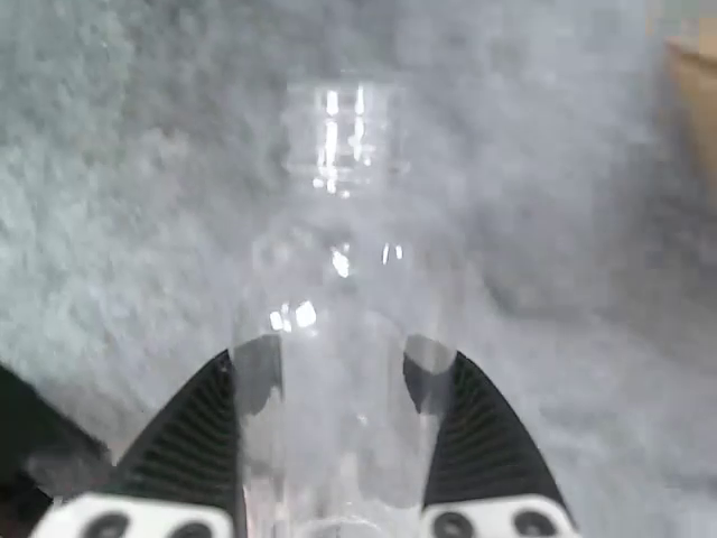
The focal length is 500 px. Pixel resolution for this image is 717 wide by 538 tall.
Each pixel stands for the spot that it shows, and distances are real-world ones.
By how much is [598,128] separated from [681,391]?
103mm

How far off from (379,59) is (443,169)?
0.032 meters

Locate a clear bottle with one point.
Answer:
(336, 263)

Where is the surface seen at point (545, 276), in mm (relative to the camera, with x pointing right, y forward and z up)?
(52, 150, -2)

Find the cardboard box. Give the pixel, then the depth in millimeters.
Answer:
[697,79], 119 millimeters

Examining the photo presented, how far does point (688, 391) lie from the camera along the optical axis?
0.172m

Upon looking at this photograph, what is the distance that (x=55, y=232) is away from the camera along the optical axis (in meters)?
0.150

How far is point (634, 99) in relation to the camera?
122 mm

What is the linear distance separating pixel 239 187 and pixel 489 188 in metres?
0.068

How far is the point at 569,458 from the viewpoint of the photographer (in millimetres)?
194

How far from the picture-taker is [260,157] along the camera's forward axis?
5.29 inches

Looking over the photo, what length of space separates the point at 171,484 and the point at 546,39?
119 millimetres

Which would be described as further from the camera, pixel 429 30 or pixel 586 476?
pixel 586 476

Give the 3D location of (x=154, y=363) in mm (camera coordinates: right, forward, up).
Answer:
(-75, 177, -33)

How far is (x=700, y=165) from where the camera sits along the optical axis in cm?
13.0

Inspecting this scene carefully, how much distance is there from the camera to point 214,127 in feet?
0.429

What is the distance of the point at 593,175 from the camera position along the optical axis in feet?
0.435

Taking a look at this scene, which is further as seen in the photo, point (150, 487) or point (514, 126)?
point (514, 126)

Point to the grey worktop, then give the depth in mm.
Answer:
[112, 169], 139 mm

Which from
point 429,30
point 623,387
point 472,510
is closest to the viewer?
point 472,510
